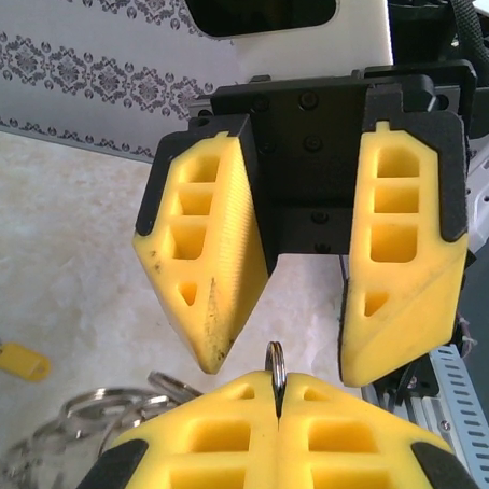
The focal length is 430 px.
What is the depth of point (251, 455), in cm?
6.0
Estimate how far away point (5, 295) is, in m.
0.402
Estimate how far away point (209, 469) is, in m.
0.059
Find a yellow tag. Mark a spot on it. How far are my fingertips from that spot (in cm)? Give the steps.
Where the fingertips would meet: at (279, 396), depth ≈ 9.4 cm
Yellow tag: at (14, 359), depth ≈ 35.3 cm
Forward = object depth - fingertip depth = 35.3 - 9.4 = 25.9 cm
Right of the fingertips ≈ -22.1 cm
Down from the fingertips ≈ 6.5 cm
Total distance = √(forward² + right² + down²) = √(25.9² + (-22.1)² + 6.5²) = 34.7 cm
